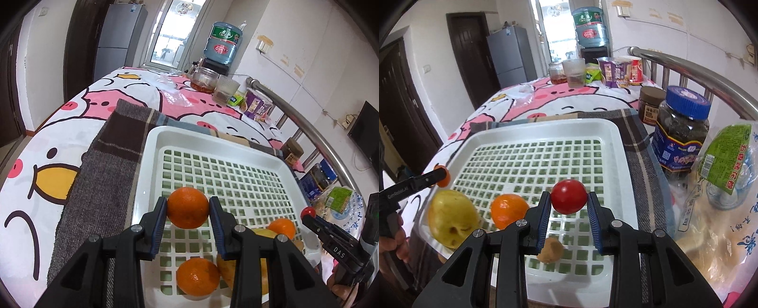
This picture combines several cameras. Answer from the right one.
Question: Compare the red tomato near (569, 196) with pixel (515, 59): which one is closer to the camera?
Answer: Going with the red tomato near (569, 196).

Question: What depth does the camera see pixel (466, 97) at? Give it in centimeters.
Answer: Roughly 144.8 cm from the viewpoint.

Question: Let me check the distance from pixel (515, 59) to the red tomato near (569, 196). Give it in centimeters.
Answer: That's roughly 237.7 cm.

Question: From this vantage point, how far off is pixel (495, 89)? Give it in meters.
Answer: That's 2.010 m.

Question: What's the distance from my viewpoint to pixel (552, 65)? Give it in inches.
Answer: Around 21.1 in.

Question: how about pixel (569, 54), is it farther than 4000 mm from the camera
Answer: No

